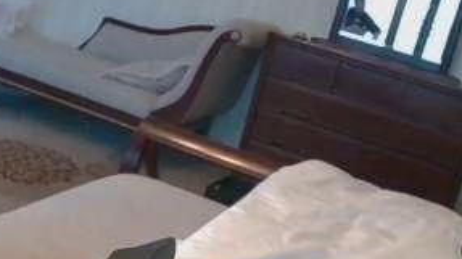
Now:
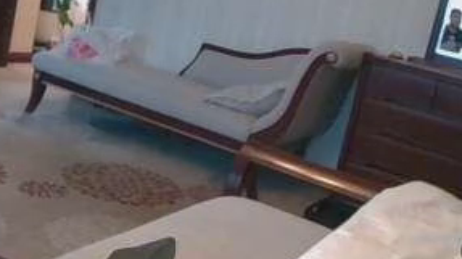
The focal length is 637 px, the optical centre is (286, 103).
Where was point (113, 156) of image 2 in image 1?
[5, 132]
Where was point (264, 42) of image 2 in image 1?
[168, 18]
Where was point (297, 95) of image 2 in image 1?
[200, 73]
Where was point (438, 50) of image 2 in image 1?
[342, 32]
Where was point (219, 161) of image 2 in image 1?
[117, 138]
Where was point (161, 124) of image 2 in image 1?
[58, 99]
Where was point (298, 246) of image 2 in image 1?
[195, 224]
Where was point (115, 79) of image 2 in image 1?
[8, 51]
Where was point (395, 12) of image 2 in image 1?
out of view
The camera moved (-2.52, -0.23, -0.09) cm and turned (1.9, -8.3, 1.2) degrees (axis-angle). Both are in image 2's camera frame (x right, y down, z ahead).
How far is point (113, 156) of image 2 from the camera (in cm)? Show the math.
Same point in image 1: (5, 132)
Lens distortion: small
With the camera's turn undone = (5, 132) rotated by (-1.9, 8.3, -1.2) degrees = (110, 156)
Parallax in x = 110 - 113 = -3 px, too small to triangulate
Depth by eye ≈ 444.8 cm
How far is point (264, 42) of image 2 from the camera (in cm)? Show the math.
Same point in image 1: (168, 18)
Lens distortion: small
With the camera's turn undone = (168, 18) rotated by (-1.9, 8.3, -1.2) degrees = (260, 42)
Parallax in x = 260 - 264 = -4 px, too small to triangulate
Depth by eye ≈ 518.1 cm
